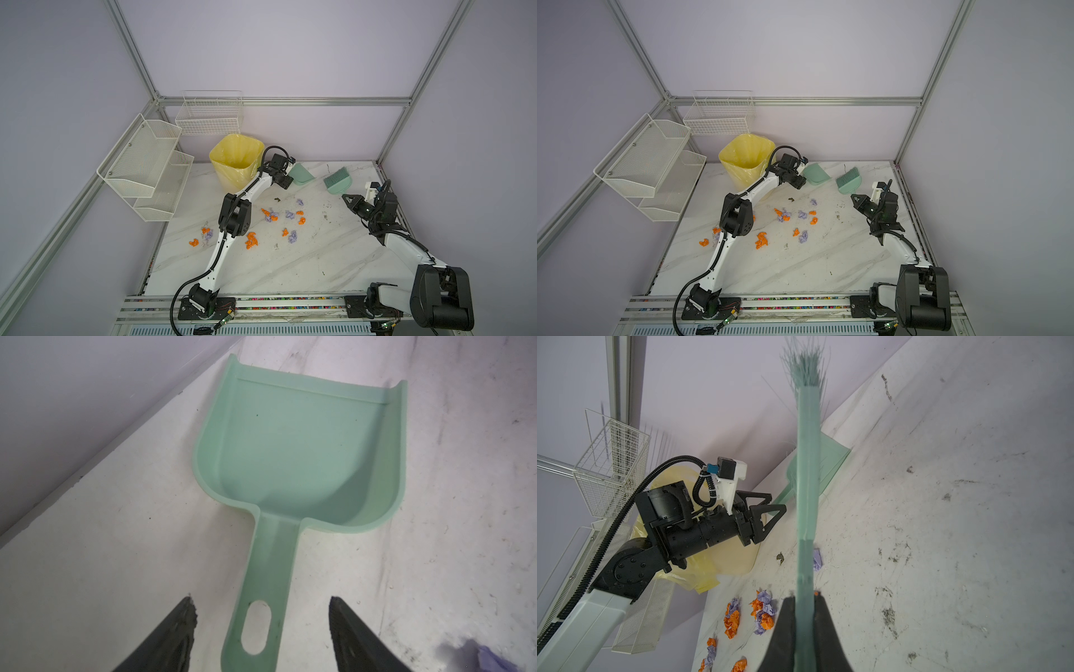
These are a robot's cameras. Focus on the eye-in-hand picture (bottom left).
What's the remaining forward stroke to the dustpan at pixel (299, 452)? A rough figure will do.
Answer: 9cm
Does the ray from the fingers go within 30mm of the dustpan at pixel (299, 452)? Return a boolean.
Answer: False
